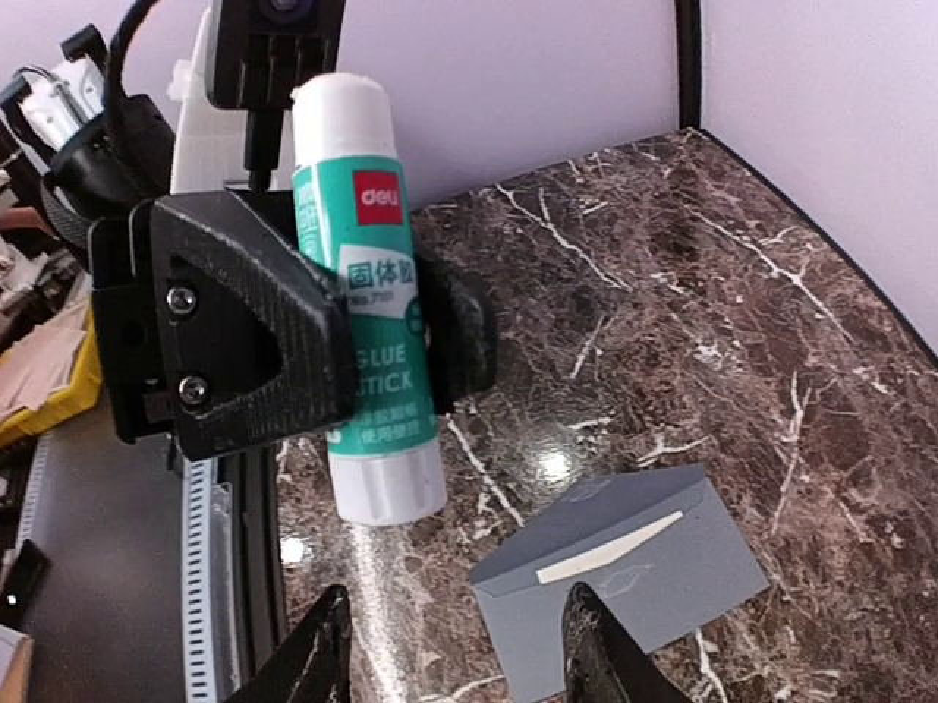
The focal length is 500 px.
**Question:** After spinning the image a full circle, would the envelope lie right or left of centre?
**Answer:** Right

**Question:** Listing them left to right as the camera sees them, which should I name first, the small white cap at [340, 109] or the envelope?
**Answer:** The small white cap

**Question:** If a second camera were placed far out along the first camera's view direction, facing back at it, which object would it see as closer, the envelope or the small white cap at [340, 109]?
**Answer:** The envelope

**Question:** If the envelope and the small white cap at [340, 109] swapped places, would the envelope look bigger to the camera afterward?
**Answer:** Yes

